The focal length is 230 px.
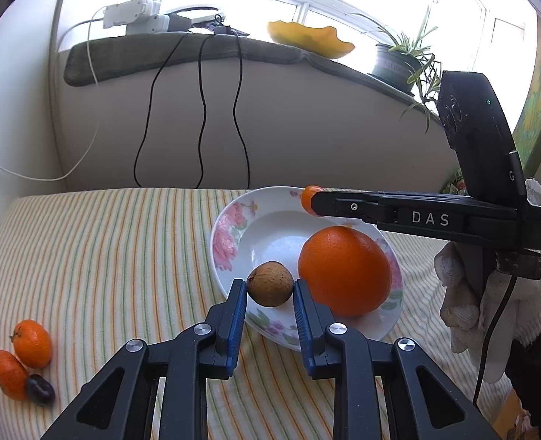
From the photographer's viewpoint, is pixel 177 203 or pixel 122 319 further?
pixel 177 203

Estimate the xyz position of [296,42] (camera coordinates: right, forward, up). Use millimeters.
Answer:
(49, 329, 332)

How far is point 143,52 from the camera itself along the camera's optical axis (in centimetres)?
24.2

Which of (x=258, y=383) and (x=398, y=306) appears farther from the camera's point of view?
(x=398, y=306)

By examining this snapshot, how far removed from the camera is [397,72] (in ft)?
1.352

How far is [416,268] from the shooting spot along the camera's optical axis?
24.5cm

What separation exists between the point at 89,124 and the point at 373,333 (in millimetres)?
489

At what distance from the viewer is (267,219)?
22.5 cm

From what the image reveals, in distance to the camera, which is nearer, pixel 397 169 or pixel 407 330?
pixel 407 330

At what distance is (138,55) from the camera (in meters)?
0.242

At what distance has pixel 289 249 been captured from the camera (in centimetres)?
21.7

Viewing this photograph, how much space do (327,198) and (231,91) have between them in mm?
274

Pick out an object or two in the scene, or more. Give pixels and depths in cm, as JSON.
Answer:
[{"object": "brown fruit", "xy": [270, 284], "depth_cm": 11.1}]

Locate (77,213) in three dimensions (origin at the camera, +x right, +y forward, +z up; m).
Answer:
(-0.216, 0.186, 0.009)

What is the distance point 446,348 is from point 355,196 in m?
0.202

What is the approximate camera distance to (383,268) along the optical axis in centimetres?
14.5

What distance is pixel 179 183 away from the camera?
0.411 meters

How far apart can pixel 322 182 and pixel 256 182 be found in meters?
0.162
